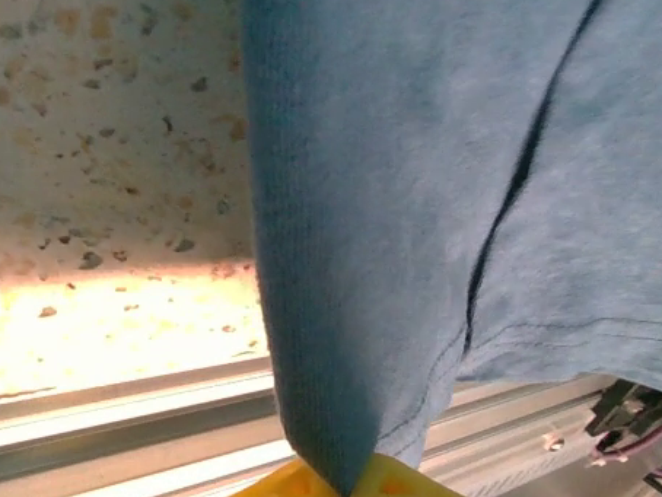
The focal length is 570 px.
- What is the distance between the camera and pixel column 611, row 0?
- Roughly 110 millimetres.
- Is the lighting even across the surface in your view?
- No, part of the speckled surface is very brightly lit while the rest is in shade.
- Which is nearest the camera out of pixel column 613, row 394 and pixel column 66, row 343?
- Pixel column 66, row 343.
- Depth-wise, the cloth @ column 381, row 223 or pixel column 546, row 427: which comes first?
- The cloth @ column 381, row 223.
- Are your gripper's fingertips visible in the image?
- Yes, the yellow fingertips can be seen at the bottom edge.
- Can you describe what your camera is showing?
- A blue-grey piece of fabric with stitched hems hangs at yellow gripper fingertips over a speckled surface, with metal rails along the lower part of the view.
- Length of the straight line joining the cloth @ column 381, row 223 and pixel column 66, row 343?
- Roughly 64 millimetres.
